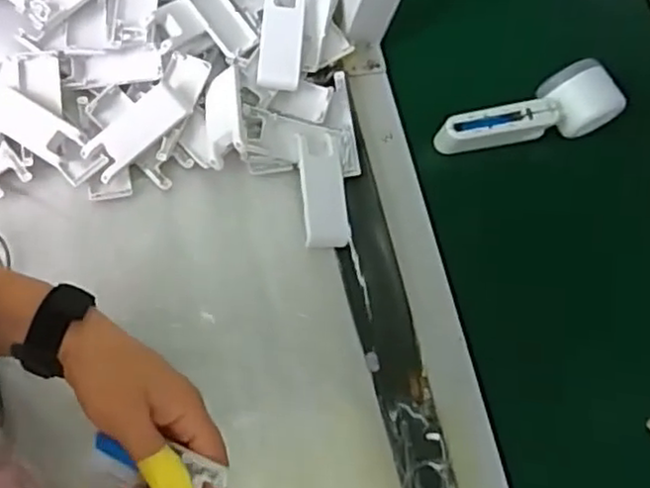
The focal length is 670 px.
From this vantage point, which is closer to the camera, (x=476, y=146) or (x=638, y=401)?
(x=476, y=146)

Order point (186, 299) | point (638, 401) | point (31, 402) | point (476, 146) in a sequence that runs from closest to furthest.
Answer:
1. point (31, 402)
2. point (186, 299)
3. point (476, 146)
4. point (638, 401)

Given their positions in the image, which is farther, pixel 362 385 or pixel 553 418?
pixel 553 418

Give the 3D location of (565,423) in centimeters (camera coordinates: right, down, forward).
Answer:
(26.1, 20.1, 85.2)

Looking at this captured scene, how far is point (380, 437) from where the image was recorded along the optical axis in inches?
22.61

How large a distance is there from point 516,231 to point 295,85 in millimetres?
407

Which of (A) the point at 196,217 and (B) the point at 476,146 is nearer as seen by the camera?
(A) the point at 196,217

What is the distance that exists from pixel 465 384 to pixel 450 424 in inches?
1.43

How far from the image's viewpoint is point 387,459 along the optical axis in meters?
0.569

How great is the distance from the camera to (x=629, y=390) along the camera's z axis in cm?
84.2

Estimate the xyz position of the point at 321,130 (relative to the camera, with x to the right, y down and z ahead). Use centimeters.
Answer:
(-0.8, -10.5, 62.2)

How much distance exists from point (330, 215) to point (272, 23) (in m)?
0.191

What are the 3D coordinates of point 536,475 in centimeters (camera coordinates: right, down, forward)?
(22.3, 25.5, 82.8)

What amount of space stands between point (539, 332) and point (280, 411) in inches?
17.28

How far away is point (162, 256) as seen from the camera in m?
0.572

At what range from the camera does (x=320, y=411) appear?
0.566 meters

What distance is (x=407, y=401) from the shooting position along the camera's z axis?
0.585 m

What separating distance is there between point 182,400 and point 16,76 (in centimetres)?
36.2

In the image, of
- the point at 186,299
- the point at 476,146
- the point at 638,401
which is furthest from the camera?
the point at 638,401

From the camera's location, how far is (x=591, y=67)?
0.661 meters

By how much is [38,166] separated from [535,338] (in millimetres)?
622

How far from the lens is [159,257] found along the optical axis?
0.571 meters

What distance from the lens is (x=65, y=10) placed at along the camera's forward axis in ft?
1.925
